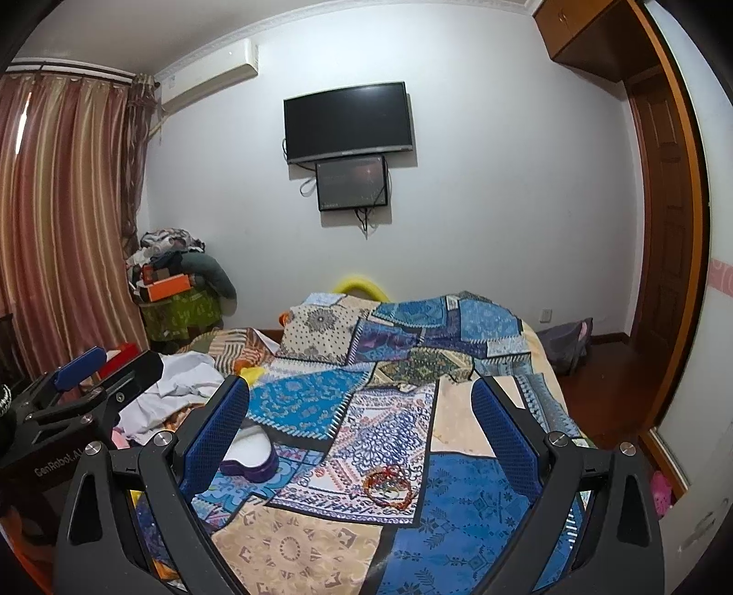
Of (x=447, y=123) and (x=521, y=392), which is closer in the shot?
(x=521, y=392)

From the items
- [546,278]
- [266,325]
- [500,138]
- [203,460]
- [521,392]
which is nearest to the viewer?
[203,460]

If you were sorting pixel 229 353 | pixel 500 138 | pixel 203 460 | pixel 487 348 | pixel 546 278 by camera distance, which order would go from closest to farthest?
pixel 203 460 → pixel 487 348 → pixel 229 353 → pixel 500 138 → pixel 546 278

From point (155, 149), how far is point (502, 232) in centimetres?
266.0

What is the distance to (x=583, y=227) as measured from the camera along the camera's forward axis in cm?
132.8

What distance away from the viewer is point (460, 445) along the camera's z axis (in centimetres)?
34.2

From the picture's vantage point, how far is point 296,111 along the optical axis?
1.368 meters

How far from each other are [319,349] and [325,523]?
0.589 m

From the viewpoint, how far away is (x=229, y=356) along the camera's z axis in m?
1.137

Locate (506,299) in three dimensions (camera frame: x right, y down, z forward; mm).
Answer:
(925, -25, 1581)

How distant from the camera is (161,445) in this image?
6.5 cm

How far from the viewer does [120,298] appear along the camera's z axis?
4.542 ft

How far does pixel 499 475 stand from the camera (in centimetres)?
26.2

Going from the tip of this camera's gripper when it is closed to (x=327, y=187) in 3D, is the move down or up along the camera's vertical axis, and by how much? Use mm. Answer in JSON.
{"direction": "up", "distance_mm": 679}

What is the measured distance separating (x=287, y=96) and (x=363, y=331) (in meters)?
1.560

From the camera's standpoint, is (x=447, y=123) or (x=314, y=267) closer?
(x=447, y=123)

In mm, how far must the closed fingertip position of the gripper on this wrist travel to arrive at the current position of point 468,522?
220

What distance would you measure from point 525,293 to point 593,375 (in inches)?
27.94

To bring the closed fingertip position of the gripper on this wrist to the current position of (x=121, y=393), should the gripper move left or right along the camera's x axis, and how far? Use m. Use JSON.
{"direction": "left", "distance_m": 0.117}

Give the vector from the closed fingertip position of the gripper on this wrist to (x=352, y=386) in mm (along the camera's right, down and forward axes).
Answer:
(-11, 140, 453)

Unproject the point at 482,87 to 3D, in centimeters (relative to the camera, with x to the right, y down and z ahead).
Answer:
(74.6, -128.4, 119.6)

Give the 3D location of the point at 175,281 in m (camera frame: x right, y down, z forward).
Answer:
(-1.079, -0.129, 1.427)

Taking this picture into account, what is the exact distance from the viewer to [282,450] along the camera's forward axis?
1.313 feet

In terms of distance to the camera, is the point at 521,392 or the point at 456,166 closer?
the point at 521,392

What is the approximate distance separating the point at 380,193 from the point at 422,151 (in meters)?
0.358

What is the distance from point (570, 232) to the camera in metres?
1.363

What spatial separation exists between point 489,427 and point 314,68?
6.485 feet
